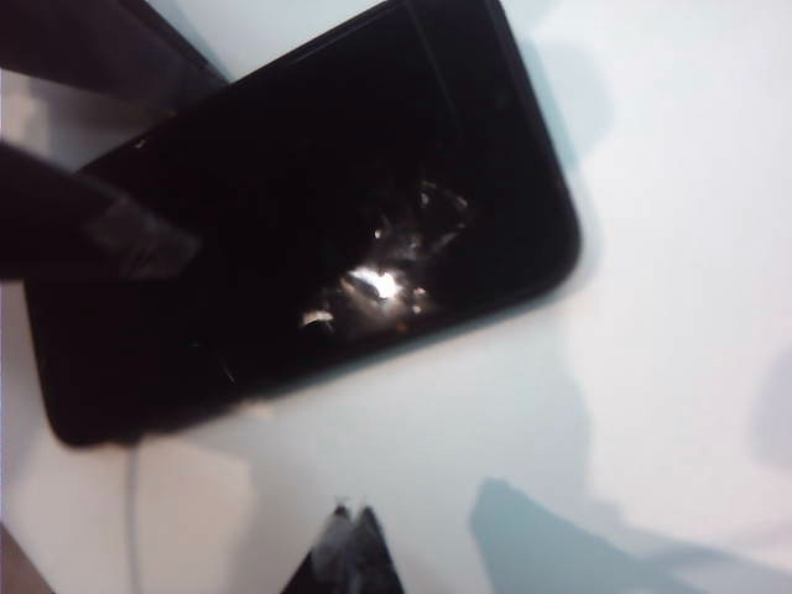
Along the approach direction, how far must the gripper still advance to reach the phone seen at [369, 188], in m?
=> 0.067
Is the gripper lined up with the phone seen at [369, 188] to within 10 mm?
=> no
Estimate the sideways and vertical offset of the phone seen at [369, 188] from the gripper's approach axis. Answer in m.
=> 0.001 left, 0.033 up
